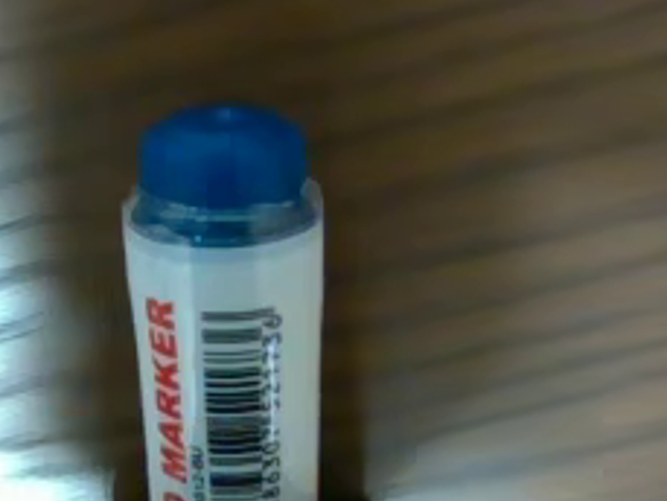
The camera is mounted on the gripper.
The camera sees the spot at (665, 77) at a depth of 8.4 cm.
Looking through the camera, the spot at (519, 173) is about 8.6 cm away.
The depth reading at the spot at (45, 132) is 8.1 cm.
